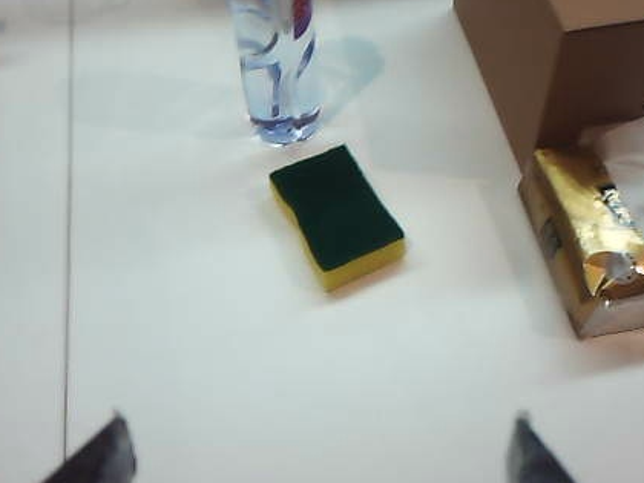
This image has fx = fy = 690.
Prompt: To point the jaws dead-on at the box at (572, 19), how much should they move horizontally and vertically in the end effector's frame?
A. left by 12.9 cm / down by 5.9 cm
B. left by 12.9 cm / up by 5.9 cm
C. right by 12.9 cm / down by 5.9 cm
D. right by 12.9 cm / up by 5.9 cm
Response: C.

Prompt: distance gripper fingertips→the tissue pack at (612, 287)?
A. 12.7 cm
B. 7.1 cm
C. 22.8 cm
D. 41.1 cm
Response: D.

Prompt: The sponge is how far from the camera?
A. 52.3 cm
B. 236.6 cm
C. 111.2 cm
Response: A.

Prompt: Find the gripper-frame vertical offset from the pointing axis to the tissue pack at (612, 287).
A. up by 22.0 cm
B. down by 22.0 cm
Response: B.

